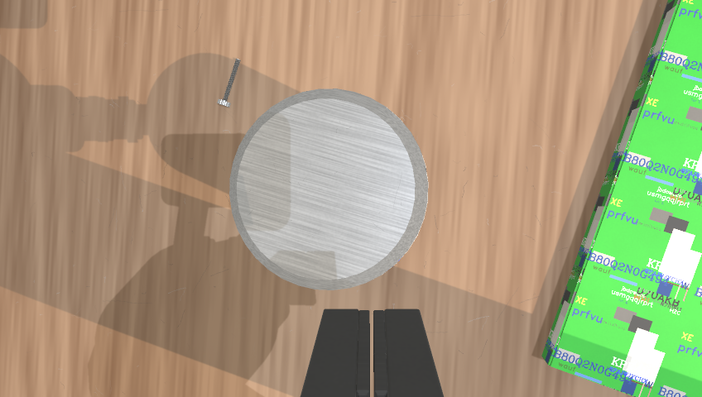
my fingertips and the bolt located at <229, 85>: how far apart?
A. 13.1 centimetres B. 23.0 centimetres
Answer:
B
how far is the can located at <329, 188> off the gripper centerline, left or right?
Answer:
Left 1.3 centimetres
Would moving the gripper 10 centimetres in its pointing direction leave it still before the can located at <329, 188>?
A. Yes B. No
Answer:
B
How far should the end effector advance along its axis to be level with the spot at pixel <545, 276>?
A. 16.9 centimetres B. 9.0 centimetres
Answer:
A
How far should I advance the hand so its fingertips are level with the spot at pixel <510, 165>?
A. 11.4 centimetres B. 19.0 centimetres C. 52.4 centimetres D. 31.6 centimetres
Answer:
B
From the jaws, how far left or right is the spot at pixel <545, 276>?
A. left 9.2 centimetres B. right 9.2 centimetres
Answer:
B
